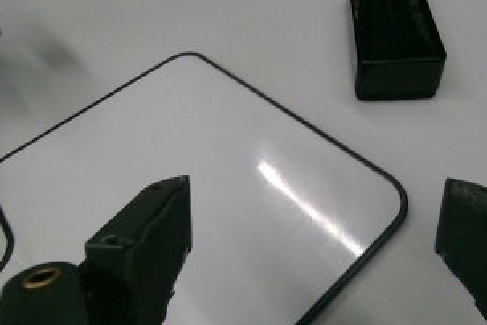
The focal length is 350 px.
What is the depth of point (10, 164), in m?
0.220
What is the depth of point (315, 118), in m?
0.214
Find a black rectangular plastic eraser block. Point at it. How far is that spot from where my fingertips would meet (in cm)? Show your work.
Where the fingertips would meet: pixel (306, 190), depth ≈ 11.2 cm
Black rectangular plastic eraser block: pixel (399, 45), depth ≈ 20.4 cm
Ahead = object depth - fingertip depth = 20.4 - 11.2 = 9.2 cm
Right of the fingertips ≈ 6.2 cm
Down from the fingertips ≈ -7.9 cm
Distance = √(ahead² + right² + down²) = √(9.2² + 6.2² + (-7.9)²) = 13.6 cm
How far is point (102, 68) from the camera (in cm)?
27.7
